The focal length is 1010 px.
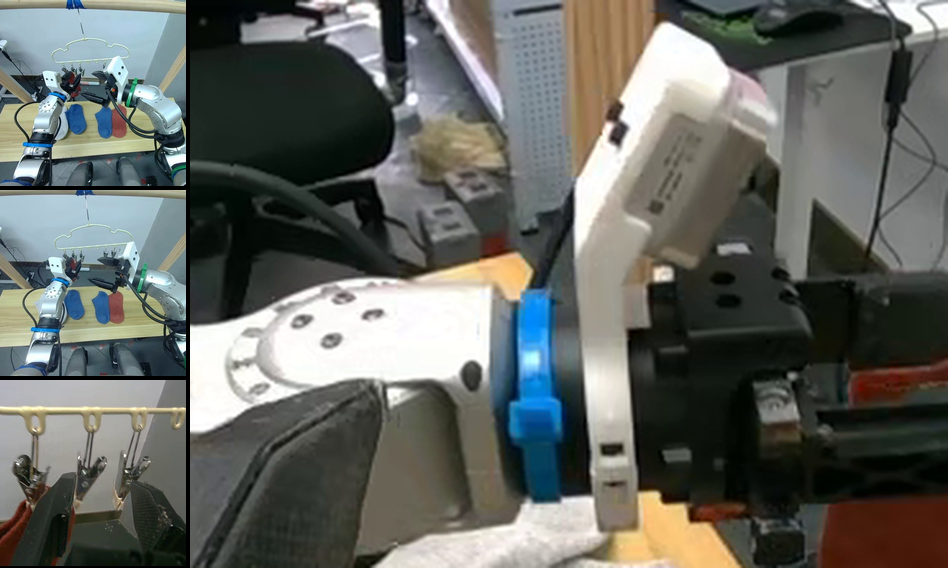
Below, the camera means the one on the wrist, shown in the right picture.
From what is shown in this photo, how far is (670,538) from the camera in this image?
0.497 metres

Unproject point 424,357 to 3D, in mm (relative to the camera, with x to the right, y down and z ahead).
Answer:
(-31, 16, 221)

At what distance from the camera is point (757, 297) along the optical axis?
0.226 meters

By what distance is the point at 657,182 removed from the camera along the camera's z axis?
20.1 centimetres

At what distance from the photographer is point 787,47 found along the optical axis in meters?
1.085

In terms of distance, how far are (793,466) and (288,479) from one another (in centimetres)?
15.5

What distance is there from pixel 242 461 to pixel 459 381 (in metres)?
0.137

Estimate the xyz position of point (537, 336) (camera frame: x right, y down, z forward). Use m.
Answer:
(-0.007, 0.012, 0.232)

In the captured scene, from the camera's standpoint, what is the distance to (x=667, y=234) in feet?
0.682

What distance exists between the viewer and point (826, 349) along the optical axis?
10.10 inches

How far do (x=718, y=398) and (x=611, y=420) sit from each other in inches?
0.98

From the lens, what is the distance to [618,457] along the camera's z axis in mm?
219

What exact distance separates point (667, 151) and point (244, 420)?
0.122 m

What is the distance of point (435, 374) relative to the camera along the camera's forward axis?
8.51 inches

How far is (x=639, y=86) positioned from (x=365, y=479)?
0.124 metres

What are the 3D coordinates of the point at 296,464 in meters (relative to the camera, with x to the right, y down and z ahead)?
(-0.023, 0.015, 0.085)

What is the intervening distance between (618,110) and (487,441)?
78 millimetres

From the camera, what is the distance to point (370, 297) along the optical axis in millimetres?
240
